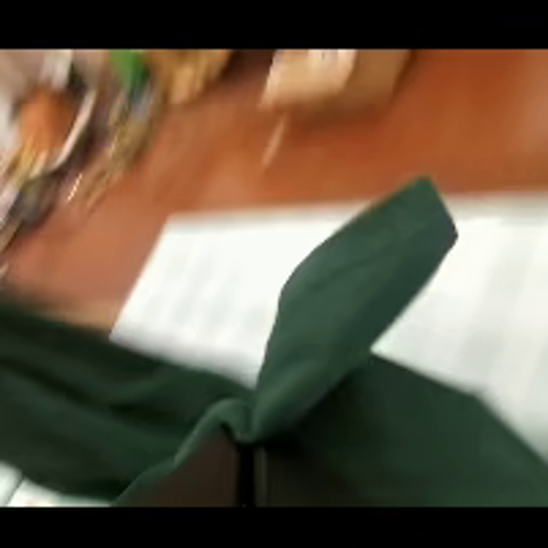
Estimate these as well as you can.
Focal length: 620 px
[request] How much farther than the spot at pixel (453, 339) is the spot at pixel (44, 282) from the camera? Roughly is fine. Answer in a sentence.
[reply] The spot at pixel (44, 282) is 24 in farther back.
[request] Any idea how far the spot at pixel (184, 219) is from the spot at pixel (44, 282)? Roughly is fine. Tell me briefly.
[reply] Straight line: 14 in.
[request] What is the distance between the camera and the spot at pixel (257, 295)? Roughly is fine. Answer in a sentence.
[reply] That's 33 in.
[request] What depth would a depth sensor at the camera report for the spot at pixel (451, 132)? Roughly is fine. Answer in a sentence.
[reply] The spot at pixel (451, 132) sits about 32 in away.
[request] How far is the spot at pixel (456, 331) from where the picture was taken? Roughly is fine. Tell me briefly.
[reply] Estimated at 25 in.
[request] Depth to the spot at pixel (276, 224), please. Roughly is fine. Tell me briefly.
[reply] 35 in.
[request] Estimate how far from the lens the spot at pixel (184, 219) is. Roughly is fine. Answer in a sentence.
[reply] I'd say 42 in.
